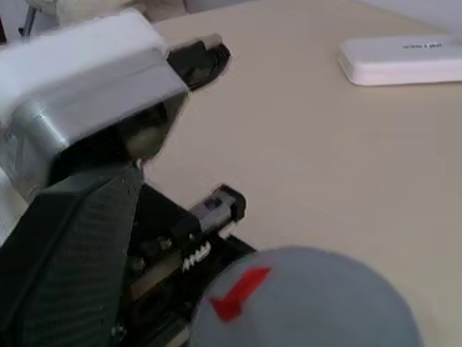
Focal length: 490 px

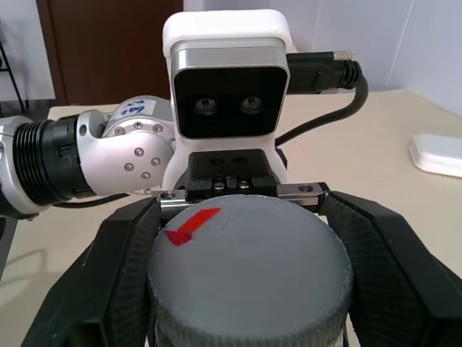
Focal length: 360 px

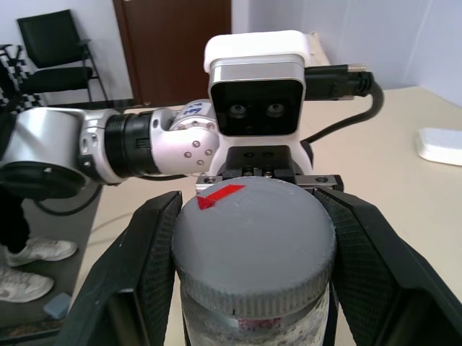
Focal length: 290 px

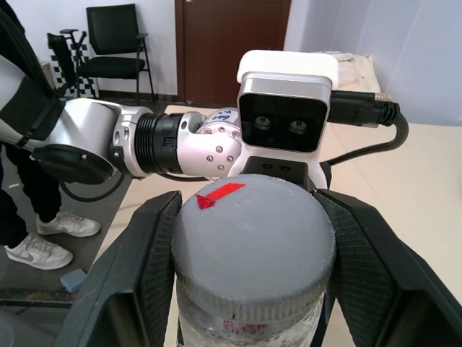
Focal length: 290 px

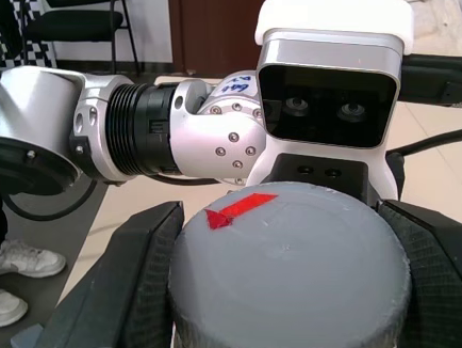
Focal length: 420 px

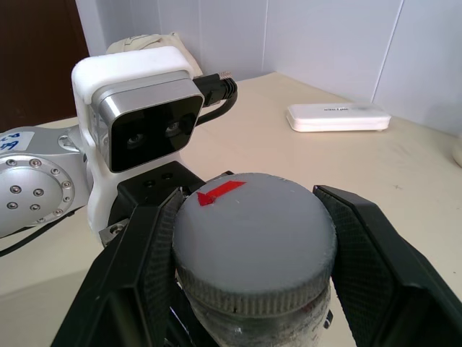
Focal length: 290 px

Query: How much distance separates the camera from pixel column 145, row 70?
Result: Looks like 105 mm.
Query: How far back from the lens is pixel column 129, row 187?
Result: Approximately 136 mm.
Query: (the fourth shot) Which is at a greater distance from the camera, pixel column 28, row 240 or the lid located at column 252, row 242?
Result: I'd go with pixel column 28, row 240.
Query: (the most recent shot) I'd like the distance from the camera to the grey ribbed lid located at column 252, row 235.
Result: That's 78 mm.
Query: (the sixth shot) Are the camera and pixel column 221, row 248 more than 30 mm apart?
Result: Yes.
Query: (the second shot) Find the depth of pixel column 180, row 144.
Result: 153 mm from the camera.
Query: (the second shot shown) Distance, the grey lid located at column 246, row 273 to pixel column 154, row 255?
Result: Around 23 mm, point to point.
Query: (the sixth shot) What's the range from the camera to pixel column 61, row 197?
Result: It's about 177 mm away.
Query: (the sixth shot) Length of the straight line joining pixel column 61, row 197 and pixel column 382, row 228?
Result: I'd say 179 mm.
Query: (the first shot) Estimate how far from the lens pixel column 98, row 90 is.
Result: 108 mm, roughly.
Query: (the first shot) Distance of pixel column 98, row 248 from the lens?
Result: 81 mm.
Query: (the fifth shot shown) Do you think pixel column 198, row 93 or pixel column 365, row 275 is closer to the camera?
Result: Pixel column 365, row 275 is nearer.
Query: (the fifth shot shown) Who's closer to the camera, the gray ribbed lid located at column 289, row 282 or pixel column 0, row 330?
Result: The gray ribbed lid located at column 289, row 282 sits closer.
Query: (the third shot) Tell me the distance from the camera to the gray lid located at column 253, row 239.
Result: 76 mm from the camera.
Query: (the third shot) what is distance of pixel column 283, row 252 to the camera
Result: Estimated at 72 mm.
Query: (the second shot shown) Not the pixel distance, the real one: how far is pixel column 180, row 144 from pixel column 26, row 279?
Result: About 236 mm.
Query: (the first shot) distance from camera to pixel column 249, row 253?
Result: Somewhere near 171 mm.
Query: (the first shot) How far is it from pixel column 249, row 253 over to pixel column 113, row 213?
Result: 89 mm
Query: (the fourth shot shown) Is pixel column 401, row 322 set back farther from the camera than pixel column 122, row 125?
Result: No.
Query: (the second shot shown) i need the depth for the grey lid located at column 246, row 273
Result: Roughly 77 mm from the viewpoint.
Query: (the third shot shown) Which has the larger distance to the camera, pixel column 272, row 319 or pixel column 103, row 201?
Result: Probably pixel column 103, row 201.
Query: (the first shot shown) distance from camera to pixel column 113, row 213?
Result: Estimated at 88 mm.
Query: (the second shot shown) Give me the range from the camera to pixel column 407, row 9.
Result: 840 mm from the camera.
